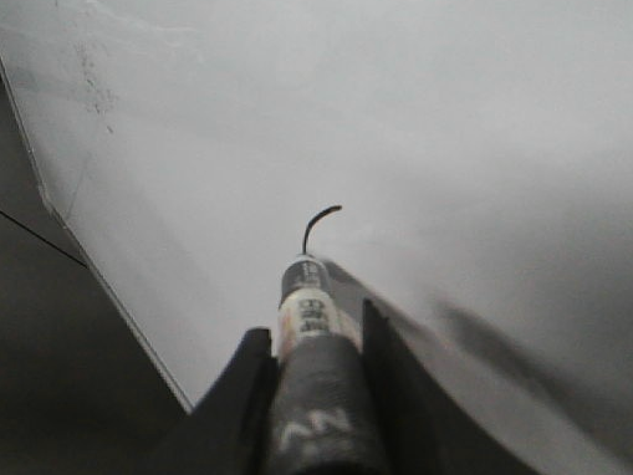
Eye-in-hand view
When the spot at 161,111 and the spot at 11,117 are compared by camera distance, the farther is the spot at 11,117.
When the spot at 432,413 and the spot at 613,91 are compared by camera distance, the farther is the spot at 613,91.
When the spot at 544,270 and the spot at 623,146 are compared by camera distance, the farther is the spot at 544,270.
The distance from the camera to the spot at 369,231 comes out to 18 centimetres.
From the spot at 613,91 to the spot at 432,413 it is 6 centimetres.
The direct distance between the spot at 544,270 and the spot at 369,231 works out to 6 centimetres.
